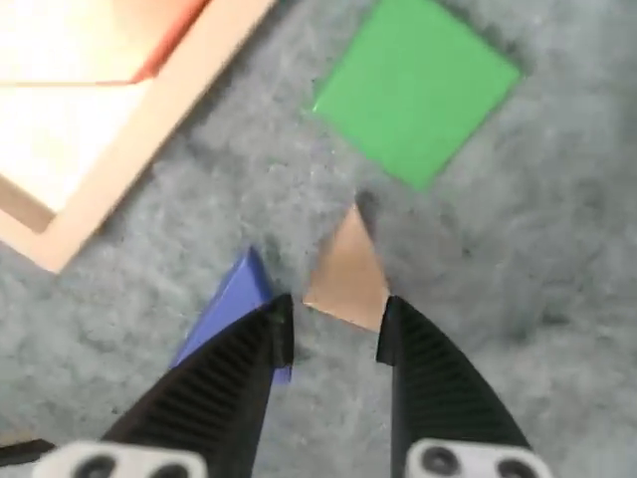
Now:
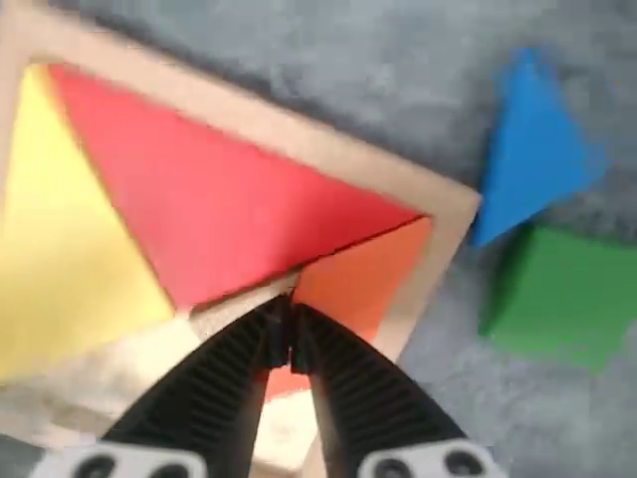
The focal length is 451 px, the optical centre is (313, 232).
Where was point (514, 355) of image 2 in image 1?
[338, 157]
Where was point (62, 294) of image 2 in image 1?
out of view
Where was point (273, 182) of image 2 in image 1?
out of view
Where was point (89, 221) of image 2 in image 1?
out of view
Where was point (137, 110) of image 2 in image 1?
out of view
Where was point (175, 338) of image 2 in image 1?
out of view
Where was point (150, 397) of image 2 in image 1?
on the gripper
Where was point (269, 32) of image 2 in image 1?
out of view
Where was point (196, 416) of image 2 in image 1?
on the gripper
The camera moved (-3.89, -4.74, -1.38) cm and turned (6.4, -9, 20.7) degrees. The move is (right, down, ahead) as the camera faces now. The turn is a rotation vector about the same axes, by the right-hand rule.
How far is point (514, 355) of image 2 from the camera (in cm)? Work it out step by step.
Match in image 1: (338, 157)
Lens distortion: small
With the camera's turn undone = (338, 157) rotated by (-6.4, 9, -20.7) degrees = (388, 190)
Parallax in y = 190 - 355 = -165 px
Pixels from centre = 190 - 232 = -42 px
Depth = (focal length × move down - pixels from centre × move ahead) / parallax = (451 × (-4.74) - (-42) × (-1.38)) / (-165) = (-2137.74 - 57.96) / (-165) = -2195.7 / (-165) = 13.3 cm
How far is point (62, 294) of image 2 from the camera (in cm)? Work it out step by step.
Match in image 1: out of view, so can't triangulate
Estimated depth ≈ 11.9 cm
